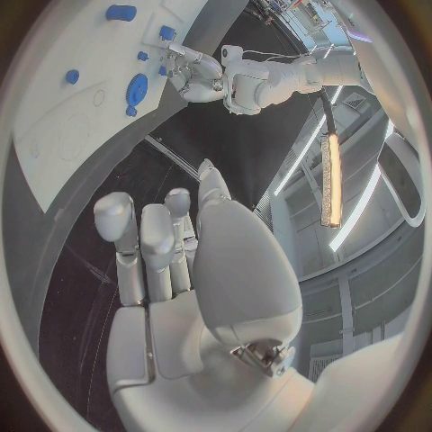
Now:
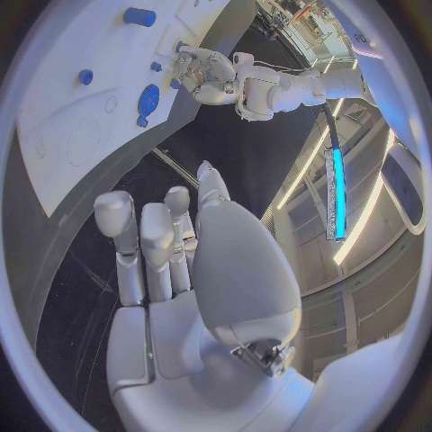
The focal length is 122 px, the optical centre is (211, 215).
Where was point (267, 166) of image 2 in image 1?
[263, 151]
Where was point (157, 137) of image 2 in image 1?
[149, 125]
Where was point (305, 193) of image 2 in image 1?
[302, 179]
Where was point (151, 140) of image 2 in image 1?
[143, 129]
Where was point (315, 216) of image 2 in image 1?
[312, 203]
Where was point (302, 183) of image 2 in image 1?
[300, 169]
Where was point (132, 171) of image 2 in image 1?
[126, 161]
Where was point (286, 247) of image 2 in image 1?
[283, 233]
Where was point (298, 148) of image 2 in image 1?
[294, 134]
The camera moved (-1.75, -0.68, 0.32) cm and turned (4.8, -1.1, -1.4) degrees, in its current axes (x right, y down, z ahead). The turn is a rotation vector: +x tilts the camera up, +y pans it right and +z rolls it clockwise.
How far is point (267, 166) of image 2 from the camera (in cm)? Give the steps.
In image 1: (263, 151)
Lens distortion: too large to triangulate
Depth by eye ≈ 122.5 cm
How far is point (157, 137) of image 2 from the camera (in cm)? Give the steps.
In image 1: (149, 125)
Lens distortion: too large to triangulate
Depth by eye ≈ 39.2 cm
